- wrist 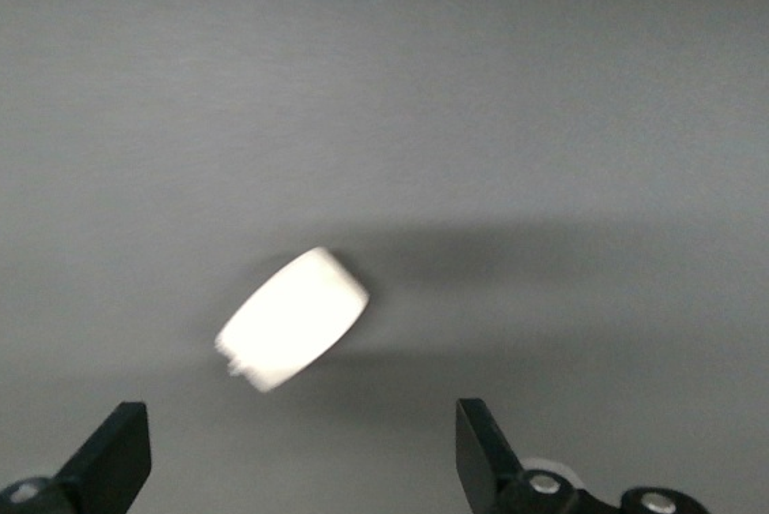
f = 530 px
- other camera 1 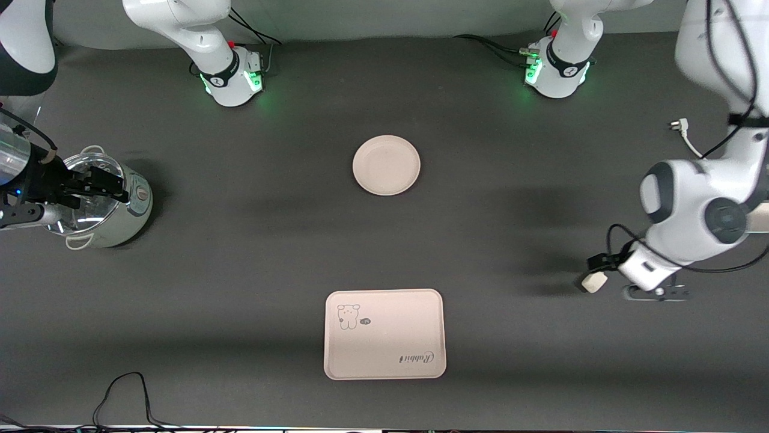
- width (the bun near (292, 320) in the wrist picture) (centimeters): 4.1
